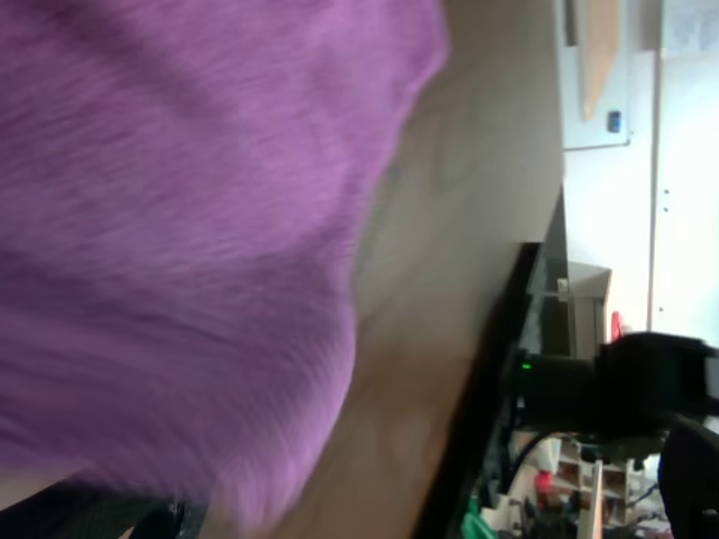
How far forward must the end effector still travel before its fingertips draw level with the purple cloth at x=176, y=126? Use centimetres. about 7 cm
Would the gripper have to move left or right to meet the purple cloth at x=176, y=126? left
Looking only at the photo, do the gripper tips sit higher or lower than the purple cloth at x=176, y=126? lower
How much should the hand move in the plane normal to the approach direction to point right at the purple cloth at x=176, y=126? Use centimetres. 7 cm left, then 5 cm up
